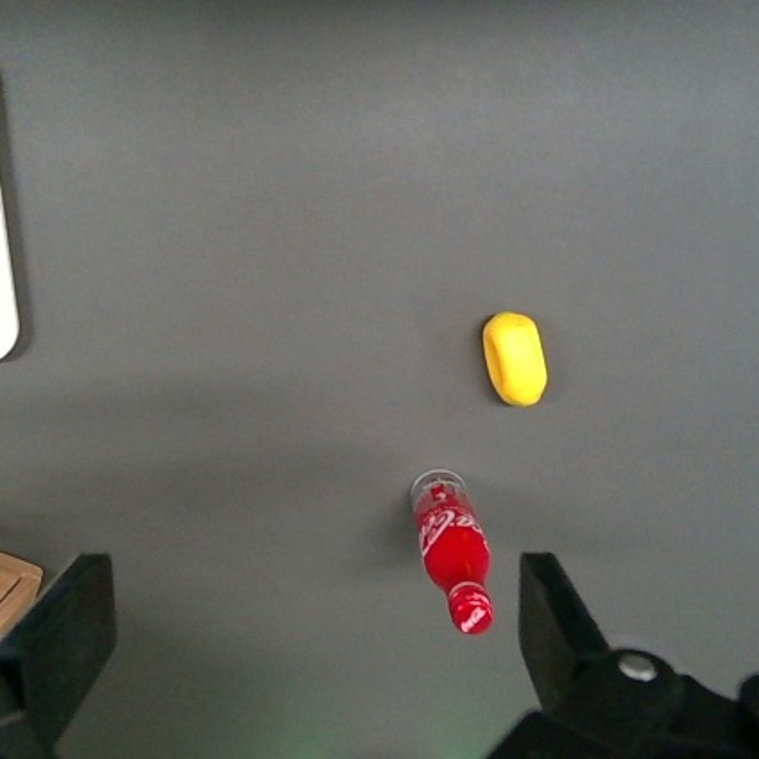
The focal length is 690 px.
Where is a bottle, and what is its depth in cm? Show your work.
Pixel: (453, 543)
Edge pixels: (422, 560), (486, 544)
Size in the image = √((486 - 422)² + (560 - 544)²) = 66 px
Physical size ≈ 5.0 cm
Depth = focal length × physical size / size in the image = 690 × 5.0 / 66 = 52.3 cm
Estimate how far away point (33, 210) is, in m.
0.578
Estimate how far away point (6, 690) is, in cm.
9.4
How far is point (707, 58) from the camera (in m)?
0.565
